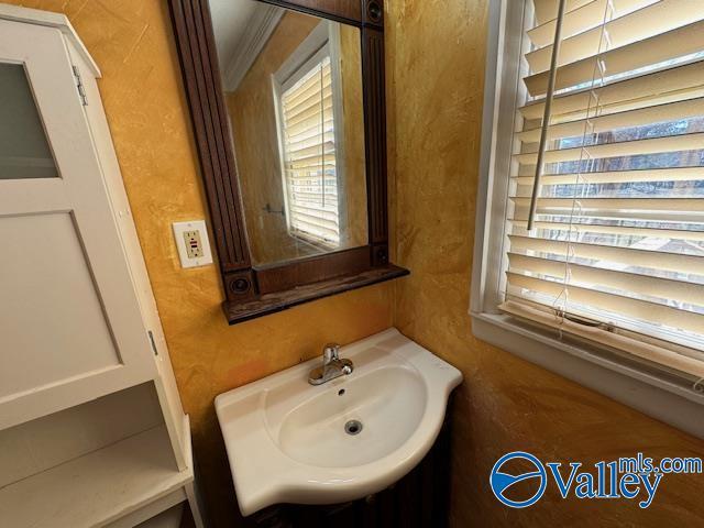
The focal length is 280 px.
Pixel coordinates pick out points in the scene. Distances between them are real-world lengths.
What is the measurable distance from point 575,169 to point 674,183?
15cm

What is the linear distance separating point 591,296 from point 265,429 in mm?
825

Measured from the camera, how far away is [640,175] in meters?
0.51

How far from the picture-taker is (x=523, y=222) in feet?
2.31

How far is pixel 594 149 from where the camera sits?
555 mm

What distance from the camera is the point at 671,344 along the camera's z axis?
1.70ft

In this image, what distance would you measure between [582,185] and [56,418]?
130 centimetres

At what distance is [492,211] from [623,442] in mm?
561

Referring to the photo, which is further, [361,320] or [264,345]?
[361,320]

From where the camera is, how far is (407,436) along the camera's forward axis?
78cm

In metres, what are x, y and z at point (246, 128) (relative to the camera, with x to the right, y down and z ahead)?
(-0.27, -0.36, 0.74)

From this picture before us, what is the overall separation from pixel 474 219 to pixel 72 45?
0.86 m

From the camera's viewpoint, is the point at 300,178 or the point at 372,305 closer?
the point at 300,178

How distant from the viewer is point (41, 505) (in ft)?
1.95

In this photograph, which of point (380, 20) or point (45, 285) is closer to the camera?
point (45, 285)

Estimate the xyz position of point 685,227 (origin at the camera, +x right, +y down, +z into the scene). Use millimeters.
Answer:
(575, -63, 487)

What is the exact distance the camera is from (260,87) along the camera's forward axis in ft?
2.47

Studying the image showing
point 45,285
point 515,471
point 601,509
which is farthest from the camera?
point 515,471

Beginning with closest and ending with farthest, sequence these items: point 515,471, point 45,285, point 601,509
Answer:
1. point 45,285
2. point 601,509
3. point 515,471

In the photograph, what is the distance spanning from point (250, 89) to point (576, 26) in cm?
72

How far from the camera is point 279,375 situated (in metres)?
0.91

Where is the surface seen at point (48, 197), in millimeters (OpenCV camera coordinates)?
(-458, -101, 428)

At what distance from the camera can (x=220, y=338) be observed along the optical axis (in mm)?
805
